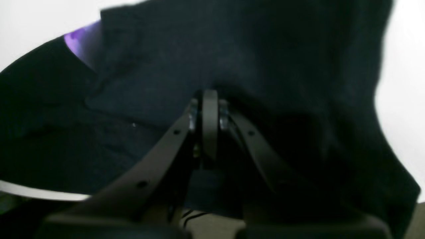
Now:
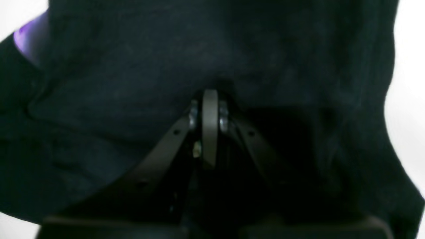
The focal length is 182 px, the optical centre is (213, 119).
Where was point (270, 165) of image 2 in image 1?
on the gripper
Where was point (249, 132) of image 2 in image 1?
on the gripper
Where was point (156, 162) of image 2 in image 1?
on the gripper
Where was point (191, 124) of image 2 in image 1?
on the gripper
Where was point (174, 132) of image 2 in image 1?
on the gripper
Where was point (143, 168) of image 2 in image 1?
on the gripper
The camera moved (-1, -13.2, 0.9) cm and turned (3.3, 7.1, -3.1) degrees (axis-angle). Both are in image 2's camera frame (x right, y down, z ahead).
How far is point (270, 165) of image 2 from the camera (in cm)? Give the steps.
In image 1: it moves with the camera, so can't triangulate
Depth: about 6.5 cm
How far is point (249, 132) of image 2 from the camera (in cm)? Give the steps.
In image 1: it moves with the camera, so can't triangulate
Depth: about 8.3 cm
